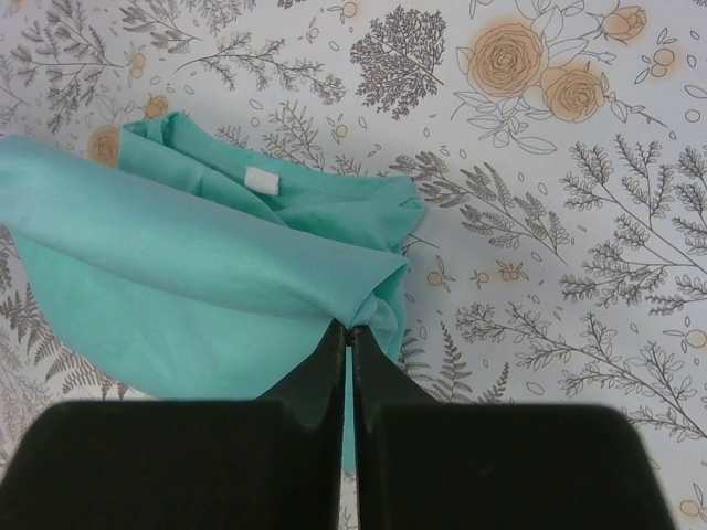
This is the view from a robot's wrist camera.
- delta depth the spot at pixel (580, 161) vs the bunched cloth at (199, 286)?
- by 61 millimeters
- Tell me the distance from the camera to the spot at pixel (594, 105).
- About 223 millimeters.
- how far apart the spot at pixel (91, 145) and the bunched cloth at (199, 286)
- It comes to 245 millimeters.
